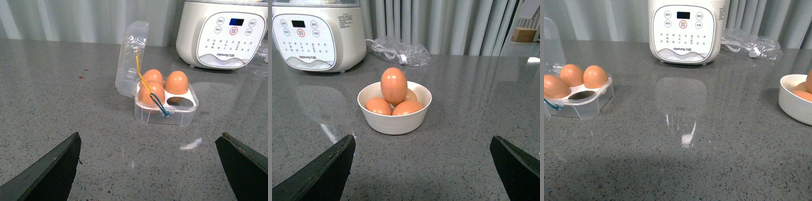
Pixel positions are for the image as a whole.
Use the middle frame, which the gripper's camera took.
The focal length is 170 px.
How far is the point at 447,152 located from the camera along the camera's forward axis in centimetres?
22.8

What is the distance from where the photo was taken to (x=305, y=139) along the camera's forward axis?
9.70 inches

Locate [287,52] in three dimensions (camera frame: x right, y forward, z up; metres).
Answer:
(-0.300, 0.417, 0.125)

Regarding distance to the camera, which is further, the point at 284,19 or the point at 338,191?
the point at 284,19

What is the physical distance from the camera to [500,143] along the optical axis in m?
0.09

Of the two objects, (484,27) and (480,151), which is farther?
(484,27)

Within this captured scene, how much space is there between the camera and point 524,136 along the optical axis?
258 mm

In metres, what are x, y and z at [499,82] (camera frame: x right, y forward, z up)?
(0.247, 0.439, 0.052)

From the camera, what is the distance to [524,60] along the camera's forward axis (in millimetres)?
619

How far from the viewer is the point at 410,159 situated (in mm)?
217

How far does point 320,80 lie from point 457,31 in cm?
51.8

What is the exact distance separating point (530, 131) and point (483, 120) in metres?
0.07

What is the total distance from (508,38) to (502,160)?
717 millimetres

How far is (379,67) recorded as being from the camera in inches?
20.90

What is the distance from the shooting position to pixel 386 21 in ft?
2.07

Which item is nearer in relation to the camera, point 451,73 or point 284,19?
point 284,19

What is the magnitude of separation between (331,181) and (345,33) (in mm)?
418
